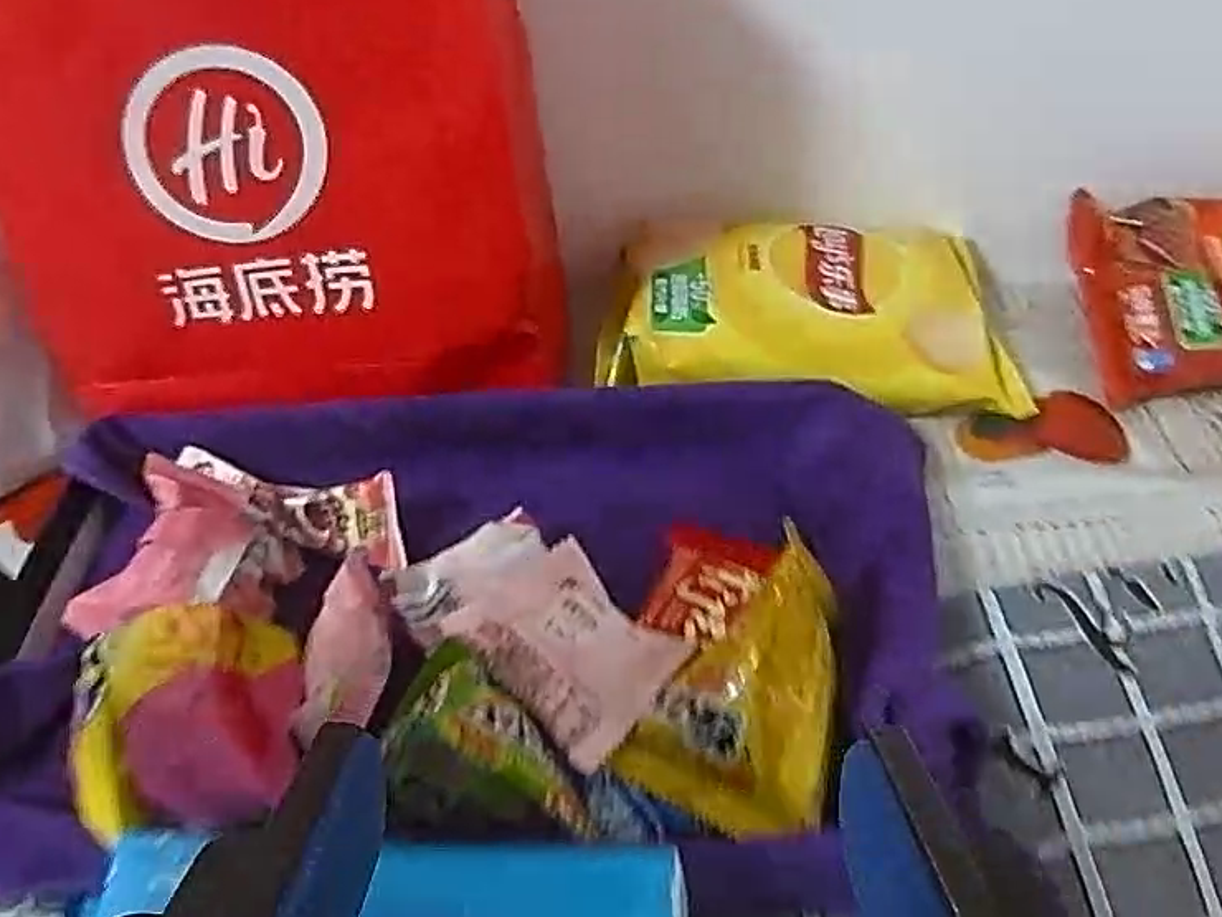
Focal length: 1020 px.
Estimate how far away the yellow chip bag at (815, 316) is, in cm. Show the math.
Real span ≈ 17.2 cm
Endpoints: (615, 305), (996, 327)
Span in the image = √((996 - 615)² + (327 - 305)²) = 382 px
Depth = focal length × real span / span in the image = 1020 × 17.2 / 382 = 45.9 cm
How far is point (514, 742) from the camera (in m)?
0.270
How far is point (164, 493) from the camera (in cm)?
35.4
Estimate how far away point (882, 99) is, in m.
0.451
